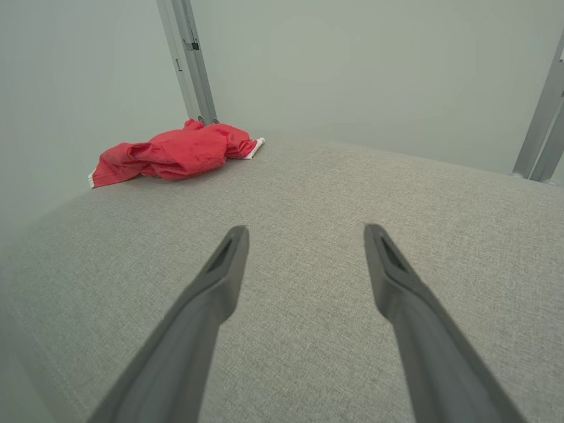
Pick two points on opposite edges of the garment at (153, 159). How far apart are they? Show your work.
Real span ≈ 26.7 cm
Endpoints: (90, 180), (244, 131)
Apparent span = √((244 - 90)² + (180 - 131)²) = 162 px
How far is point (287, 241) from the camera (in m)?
0.302
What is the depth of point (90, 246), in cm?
34.2
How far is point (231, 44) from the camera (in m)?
0.904
